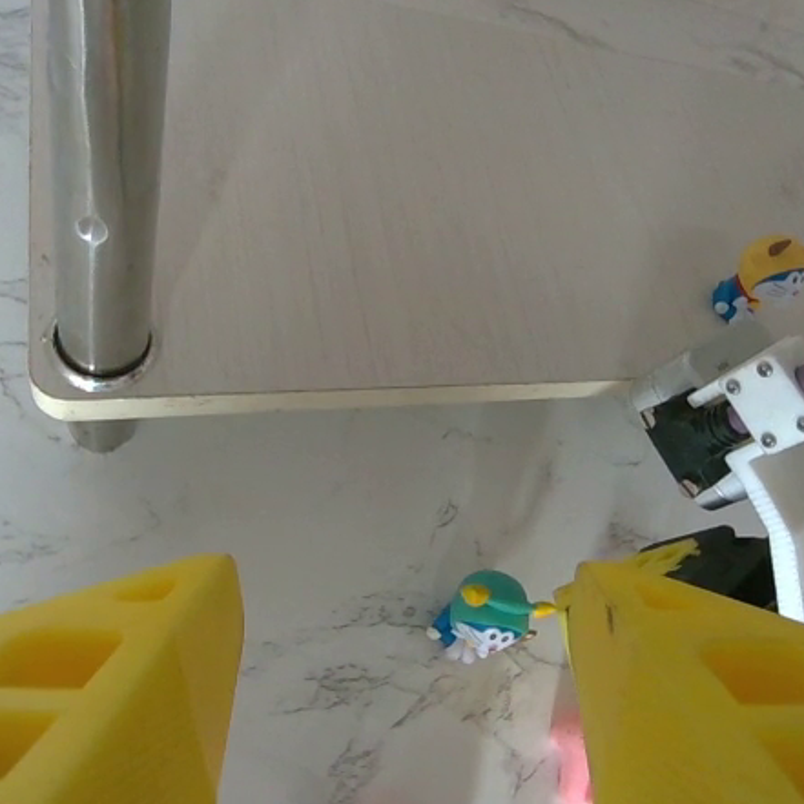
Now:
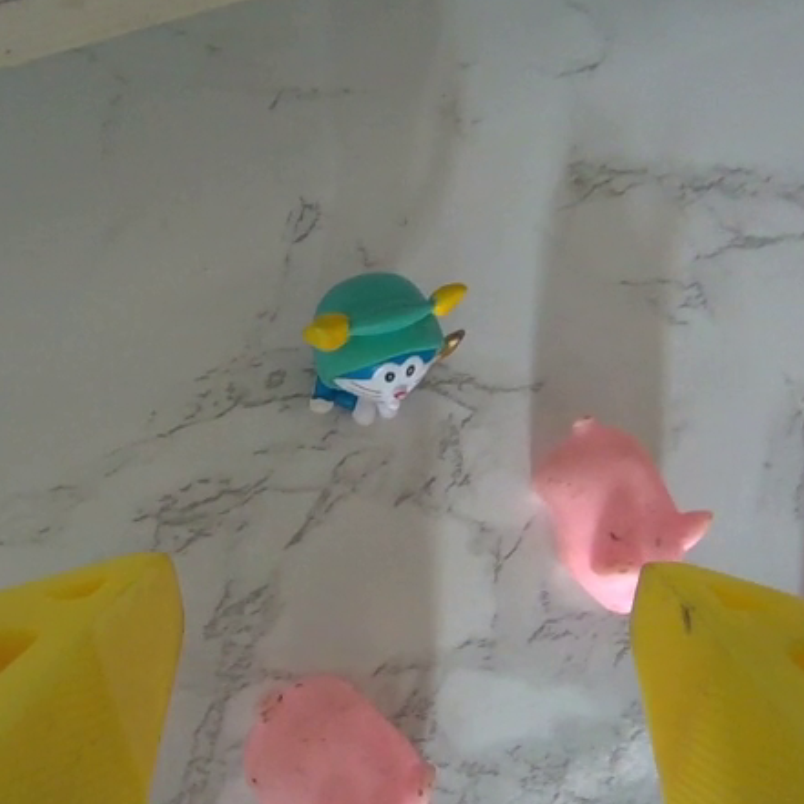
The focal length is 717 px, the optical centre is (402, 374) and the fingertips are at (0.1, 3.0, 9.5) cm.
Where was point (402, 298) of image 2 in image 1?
[519, 596]
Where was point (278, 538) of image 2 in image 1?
[387, 719]
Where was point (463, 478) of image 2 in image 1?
[508, 715]
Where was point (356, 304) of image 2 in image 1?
[494, 587]
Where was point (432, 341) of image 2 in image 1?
[524, 628]
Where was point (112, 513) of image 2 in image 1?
[294, 669]
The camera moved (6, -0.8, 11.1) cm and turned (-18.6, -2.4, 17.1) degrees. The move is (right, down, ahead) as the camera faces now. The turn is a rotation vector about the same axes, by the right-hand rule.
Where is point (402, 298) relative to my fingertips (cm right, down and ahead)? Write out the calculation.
Match in image 1: (519, 596)
Lens distortion: small
With the camera's turn undone = (519, 596) rotated by (18.6, 2.4, -17.1) degrees = (570, 314)
Shift in x = 570 - 402 = 168 px
Pixels from centre = 570 - 402 = 168 px
Depth = (focal length · move right - pixels from centre · move ahead) / shift = (717 · 6 - 168 · 11.1) / 168 = (4302 - 1864.8) / 168 = 2437.2 / 168 = 14.5 cm
Right of the camera = (x - centre x) · depth / focal length = (402 - 402) · 14.5 / 717 = 0.0 cm
Down from the camera = (y - centre y) · depth / focal length = (298 - 374) · 14.5 / 717 = -1.5 cm
Offset = (right, down, depth) - fingertips = (0.0, -1.5, 14.5) - (0.1, 3.0, 9.5) = (-0.1, -4.5, 5.0) cm
Between the fingers? no
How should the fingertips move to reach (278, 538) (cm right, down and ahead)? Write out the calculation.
Match in image 1: (387, 719)
Lens distortion: small
With the camera's turn undone = (387, 719) rotated by (18.6, 2.4, -17.1) degrees = (477, 453)
Shift in x = 477 - 278 = 199 px
Pixels from centre = 477 - 402 = 75 px
Depth = (focal length · move right - pixels from centre · move ahead) / shift = (717 · 6 - 75 · 11.1) / 199 = (4302 - 832.5) / 199 = 3469.5 / 199 = 17.4 cm
Right of the camera = (x - centre x) · depth / focal length = (278 - 402) · 17.4 / 717 = -3.0 cm
Down from the camera = (y - centre y) · depth / focal length = (538 - 374) · 17.4 / 717 = 4.0 cm
Offset = (right, down, depth) - fingertips = (-3.0, 4.0, 17.4) - (0.1, 3.0, 9.5) = (-3.1, 1.0, 7.9) cm
Between the fingers? no
